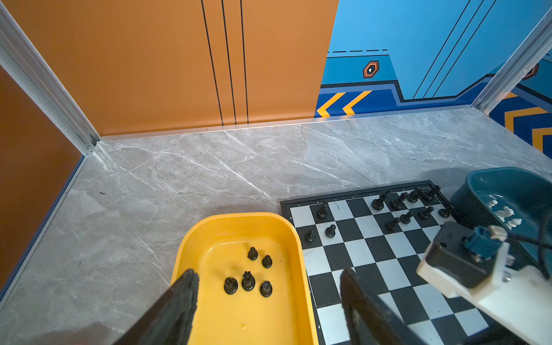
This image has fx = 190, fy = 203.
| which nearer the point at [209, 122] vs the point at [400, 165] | The point at [400, 165] |
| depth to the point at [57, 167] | 16.6 inches |
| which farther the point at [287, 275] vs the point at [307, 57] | The point at [307, 57] |
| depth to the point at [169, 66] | 16.9 inches |
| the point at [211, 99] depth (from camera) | 19.7 inches |
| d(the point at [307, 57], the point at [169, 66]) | 12.6 inches |
